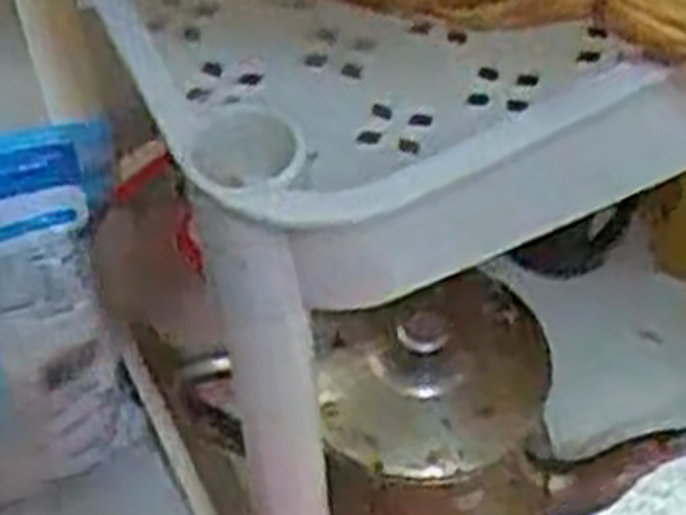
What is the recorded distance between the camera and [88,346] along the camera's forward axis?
0.501m

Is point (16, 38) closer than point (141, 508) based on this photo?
Yes

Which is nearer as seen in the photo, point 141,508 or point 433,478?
point 433,478

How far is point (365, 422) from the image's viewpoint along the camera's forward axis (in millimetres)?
428

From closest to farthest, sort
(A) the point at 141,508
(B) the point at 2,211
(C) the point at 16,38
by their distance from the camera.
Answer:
(C) the point at 16,38
(B) the point at 2,211
(A) the point at 141,508

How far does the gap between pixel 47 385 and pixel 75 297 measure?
40 mm

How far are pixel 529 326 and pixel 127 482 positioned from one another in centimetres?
18.9

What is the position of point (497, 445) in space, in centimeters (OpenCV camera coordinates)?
(4.7, 5.7, 41.9)

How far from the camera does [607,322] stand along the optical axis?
591 millimetres

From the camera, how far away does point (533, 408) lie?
0.418m

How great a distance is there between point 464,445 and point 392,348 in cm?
3.7

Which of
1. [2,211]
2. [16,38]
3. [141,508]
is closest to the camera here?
[16,38]

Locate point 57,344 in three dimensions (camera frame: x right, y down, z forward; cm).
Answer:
(-10.1, 3.1, 49.2)

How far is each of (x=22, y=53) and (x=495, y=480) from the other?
19.2 cm

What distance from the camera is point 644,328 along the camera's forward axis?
589 mm

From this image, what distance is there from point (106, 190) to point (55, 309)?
0.148 feet

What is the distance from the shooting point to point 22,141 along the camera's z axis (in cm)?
44.9

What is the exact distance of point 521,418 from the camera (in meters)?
0.417

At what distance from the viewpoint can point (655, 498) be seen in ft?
1.734

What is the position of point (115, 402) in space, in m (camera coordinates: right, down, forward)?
(-0.085, 0.054, 0.519)

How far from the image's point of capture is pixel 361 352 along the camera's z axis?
436mm

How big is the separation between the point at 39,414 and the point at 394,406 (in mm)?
144
